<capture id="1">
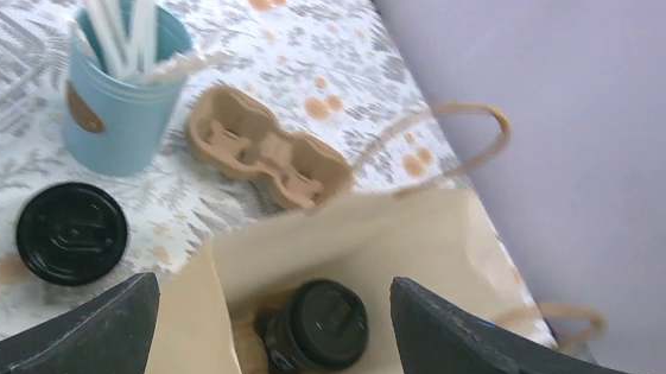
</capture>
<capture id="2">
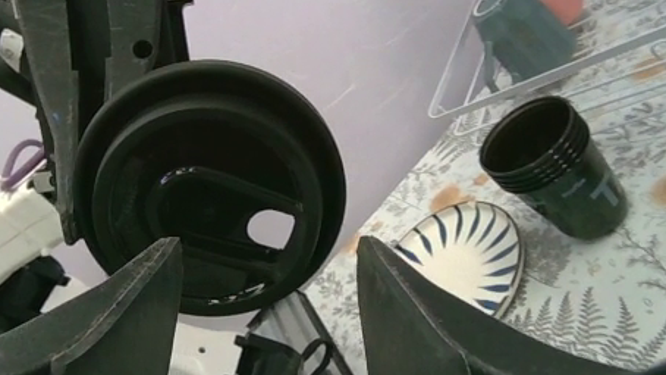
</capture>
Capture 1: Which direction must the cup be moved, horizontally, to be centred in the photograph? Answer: Right.
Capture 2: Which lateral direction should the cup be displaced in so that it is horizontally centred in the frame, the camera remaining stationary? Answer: Left.
